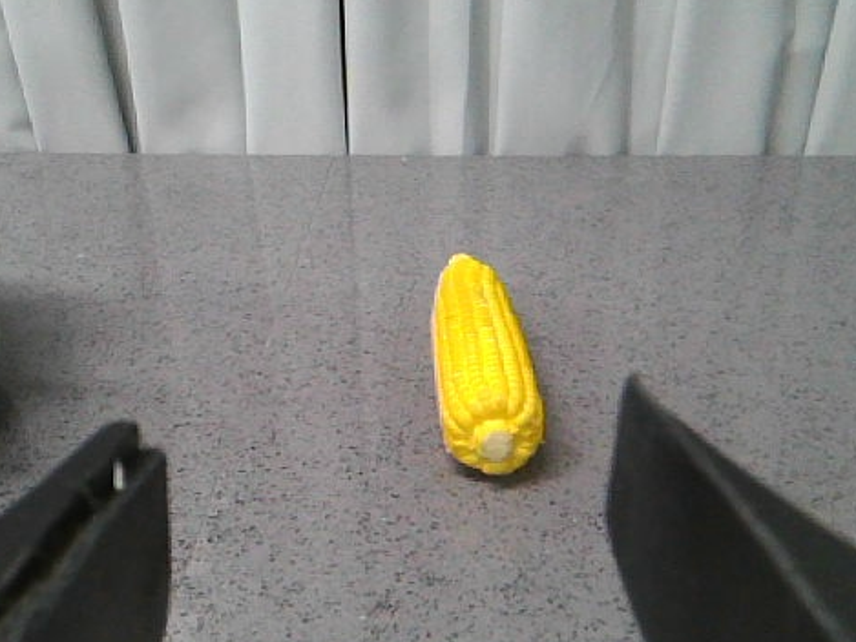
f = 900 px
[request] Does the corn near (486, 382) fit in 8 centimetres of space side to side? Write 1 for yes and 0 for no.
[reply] 1
